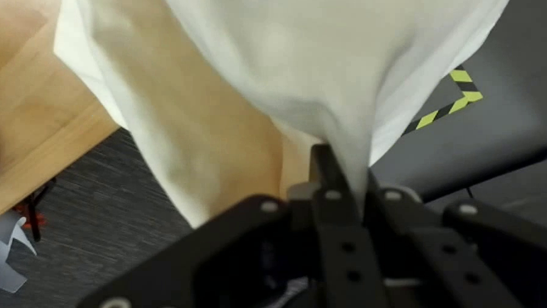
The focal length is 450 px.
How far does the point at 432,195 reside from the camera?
2.10m

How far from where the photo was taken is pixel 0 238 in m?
1.15

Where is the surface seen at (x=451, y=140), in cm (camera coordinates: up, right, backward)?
(5.7, 72.3, -183.6)

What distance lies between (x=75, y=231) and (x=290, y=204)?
94.65 inches

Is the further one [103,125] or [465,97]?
[465,97]

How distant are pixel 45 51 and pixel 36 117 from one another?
0.07 m

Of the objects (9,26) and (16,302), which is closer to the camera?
(9,26)

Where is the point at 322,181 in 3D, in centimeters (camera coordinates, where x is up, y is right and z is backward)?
(-0.9, 1.5, -14.2)

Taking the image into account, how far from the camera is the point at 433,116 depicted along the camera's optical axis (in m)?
1.73

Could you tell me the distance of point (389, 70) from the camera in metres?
0.16

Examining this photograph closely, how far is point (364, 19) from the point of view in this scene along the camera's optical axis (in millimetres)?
161

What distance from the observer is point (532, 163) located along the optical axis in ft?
6.39

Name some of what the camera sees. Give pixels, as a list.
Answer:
- bag (283, 21)

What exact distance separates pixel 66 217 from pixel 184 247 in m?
2.32

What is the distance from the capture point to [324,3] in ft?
0.54

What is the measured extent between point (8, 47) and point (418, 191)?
199.2cm

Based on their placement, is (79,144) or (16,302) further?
(16,302)

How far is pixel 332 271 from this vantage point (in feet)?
0.29
